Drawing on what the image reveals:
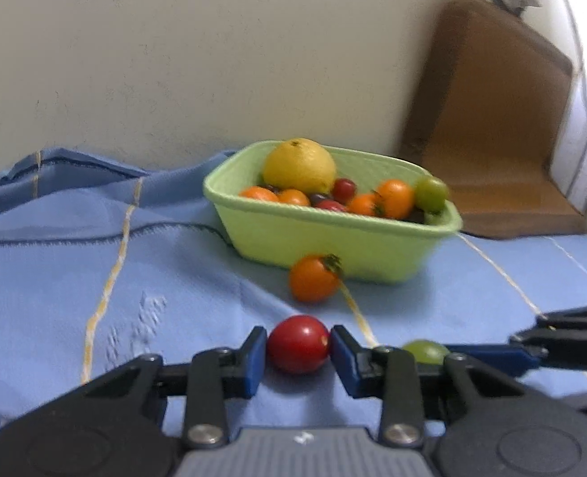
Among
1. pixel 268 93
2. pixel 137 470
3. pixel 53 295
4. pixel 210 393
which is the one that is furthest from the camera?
pixel 268 93

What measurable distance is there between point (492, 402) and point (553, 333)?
0.100 m

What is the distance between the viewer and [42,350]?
132mm

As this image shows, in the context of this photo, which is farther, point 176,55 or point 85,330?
point 176,55

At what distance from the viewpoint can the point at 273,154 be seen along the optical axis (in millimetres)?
283

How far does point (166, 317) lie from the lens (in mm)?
168

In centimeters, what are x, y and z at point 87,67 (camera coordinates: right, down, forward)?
(-18.3, -15.4, 22.5)

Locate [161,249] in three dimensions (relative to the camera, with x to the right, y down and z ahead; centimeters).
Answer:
(-9.0, 0.7, 21.4)

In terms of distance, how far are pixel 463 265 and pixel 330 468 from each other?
0.246m

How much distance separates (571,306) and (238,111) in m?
0.357

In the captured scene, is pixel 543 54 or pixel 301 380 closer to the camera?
pixel 301 380

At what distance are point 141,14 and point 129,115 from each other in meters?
0.096

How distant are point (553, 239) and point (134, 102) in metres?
0.490

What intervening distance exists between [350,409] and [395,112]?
324mm

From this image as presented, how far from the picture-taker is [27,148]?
0.239 metres

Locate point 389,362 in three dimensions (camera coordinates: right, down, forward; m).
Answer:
(0.030, 0.039, 0.096)

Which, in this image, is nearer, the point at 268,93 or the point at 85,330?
the point at 85,330

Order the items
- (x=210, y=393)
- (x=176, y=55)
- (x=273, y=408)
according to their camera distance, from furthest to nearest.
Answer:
(x=176, y=55) → (x=273, y=408) → (x=210, y=393)

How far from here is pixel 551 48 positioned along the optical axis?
31.9 cm

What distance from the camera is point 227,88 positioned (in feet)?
0.934

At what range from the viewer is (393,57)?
1.020 feet

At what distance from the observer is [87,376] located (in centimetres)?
12.6

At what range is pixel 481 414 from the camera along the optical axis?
0.182 ft
